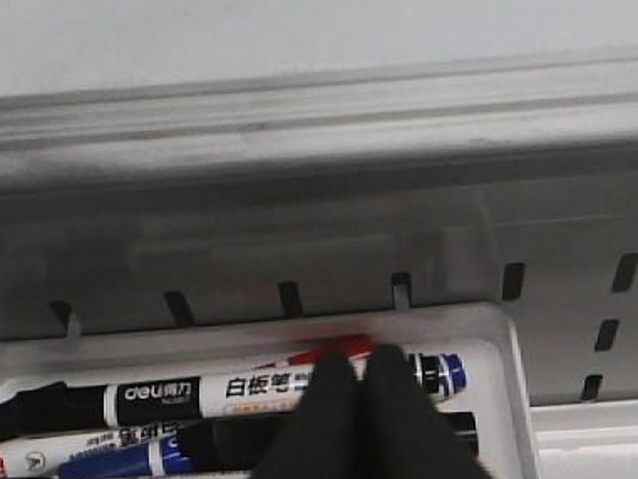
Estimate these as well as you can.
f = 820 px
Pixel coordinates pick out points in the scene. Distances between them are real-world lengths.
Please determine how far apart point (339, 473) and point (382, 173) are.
3.8in.

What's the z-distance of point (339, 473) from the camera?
3.3in.

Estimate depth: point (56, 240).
10.4in.

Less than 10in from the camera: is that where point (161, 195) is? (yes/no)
Yes.

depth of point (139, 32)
6.8in.

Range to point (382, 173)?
6.7in.

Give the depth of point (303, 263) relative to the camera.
11.0in.

